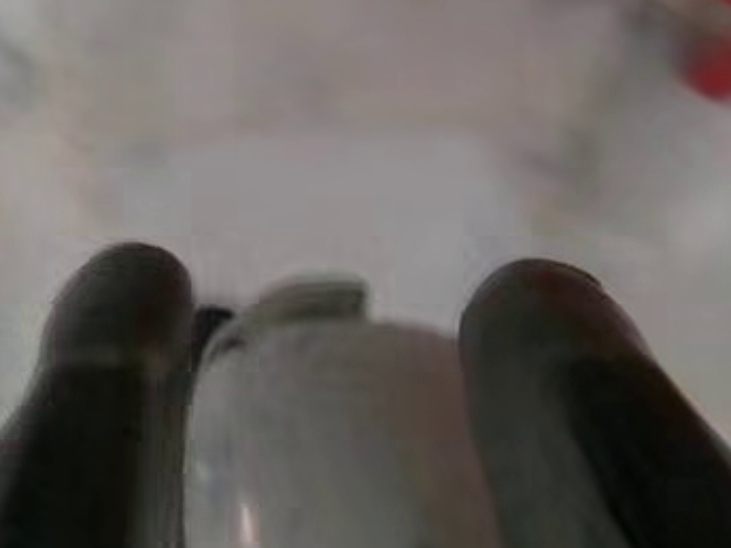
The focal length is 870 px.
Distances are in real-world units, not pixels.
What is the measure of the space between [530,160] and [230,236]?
0.785 feet

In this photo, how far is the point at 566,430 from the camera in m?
0.073

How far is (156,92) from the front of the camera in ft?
2.008

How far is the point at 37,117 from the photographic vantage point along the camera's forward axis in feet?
1.952

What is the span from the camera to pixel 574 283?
0.097 meters

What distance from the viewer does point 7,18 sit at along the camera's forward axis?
59.5 cm

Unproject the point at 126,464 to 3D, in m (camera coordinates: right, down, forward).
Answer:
(-0.018, 0.014, 0.063)

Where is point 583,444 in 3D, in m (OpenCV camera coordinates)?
(0.017, 0.014, 0.071)

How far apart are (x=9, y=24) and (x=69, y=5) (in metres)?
0.045

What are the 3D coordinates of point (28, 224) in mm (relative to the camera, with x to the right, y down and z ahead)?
(-239, -35, 590)

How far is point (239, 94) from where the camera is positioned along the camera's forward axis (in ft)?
2.047

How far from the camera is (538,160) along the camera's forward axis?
0.687 m

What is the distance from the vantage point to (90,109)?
0.602 meters

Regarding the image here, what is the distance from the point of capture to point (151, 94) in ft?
2.006
